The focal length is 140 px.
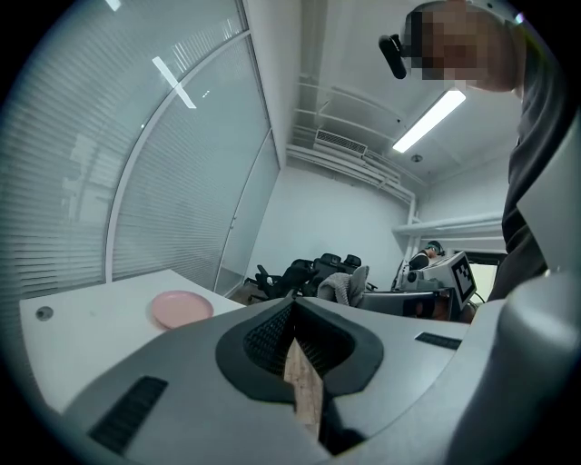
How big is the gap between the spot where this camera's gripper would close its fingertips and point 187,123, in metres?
0.88

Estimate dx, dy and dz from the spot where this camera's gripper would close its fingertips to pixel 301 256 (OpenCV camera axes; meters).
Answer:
(0.185, 0.408, 2.349)

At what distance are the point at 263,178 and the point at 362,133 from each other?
2010 millimetres

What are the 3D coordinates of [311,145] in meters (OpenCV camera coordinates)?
(0.413, -1.719, 2.472)

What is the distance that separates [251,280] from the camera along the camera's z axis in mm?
2418

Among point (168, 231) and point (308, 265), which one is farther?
point (308, 265)

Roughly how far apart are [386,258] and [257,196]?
9.262 feet

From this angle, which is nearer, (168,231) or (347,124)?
(168,231)

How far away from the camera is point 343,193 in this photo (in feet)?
8.54

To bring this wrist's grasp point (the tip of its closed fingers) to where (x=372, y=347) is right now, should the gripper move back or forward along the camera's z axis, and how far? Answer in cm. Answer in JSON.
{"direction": "back", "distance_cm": 6.8}

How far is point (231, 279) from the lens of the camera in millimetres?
1783

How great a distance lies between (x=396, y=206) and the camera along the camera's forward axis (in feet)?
8.74

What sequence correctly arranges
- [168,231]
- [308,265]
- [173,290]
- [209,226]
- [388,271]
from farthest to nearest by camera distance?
[388,271] > [308,265] > [209,226] > [168,231] > [173,290]

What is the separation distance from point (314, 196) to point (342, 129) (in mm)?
1409

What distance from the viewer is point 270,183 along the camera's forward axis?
223.4 cm

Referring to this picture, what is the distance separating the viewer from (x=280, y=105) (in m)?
1.34

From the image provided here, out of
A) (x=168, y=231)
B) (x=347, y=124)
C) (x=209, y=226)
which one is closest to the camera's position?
(x=168, y=231)

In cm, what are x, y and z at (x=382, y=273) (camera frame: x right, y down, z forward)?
(195.2, 91.1, 254.2)

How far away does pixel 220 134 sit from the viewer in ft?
2.44

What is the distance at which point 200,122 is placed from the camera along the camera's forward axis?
547 mm

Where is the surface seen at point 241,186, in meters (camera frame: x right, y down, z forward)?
(-0.509, -0.454, 1.306)

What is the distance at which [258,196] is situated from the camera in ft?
6.11

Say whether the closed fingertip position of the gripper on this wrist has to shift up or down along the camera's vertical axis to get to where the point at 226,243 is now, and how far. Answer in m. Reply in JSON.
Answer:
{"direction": "down", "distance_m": 0.080}

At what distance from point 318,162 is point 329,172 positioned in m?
0.39

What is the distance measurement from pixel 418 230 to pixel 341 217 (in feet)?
4.86

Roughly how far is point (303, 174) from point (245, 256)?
73.36 inches
